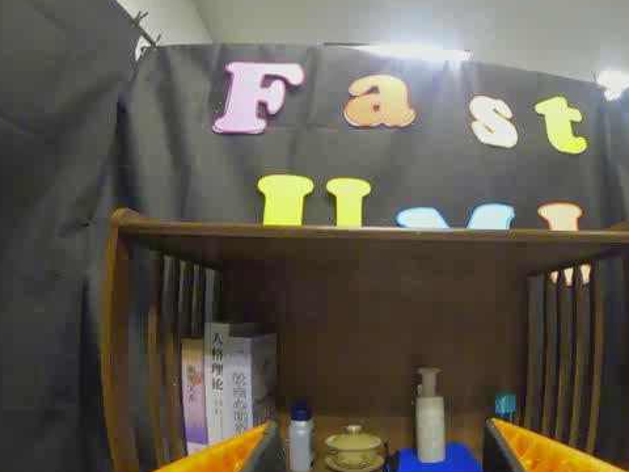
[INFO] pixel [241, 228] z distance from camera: 389 mm
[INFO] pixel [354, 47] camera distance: 1376 mm
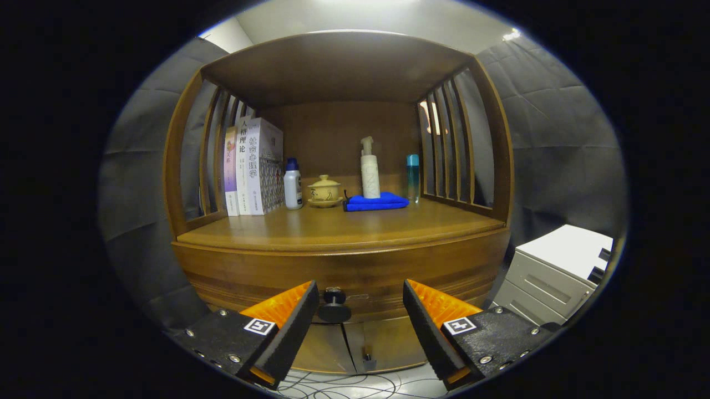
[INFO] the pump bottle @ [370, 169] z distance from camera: 444 mm
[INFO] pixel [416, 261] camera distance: 201 mm
